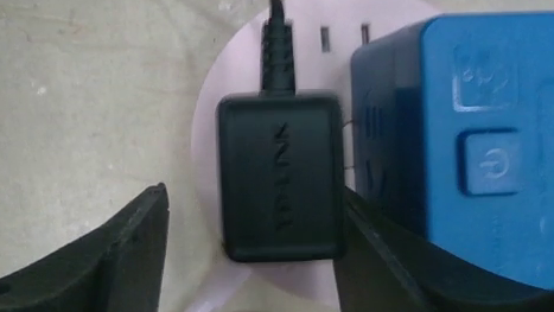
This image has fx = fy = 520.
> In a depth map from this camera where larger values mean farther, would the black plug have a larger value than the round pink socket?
No.
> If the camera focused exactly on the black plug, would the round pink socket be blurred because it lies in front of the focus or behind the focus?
Behind the focus.
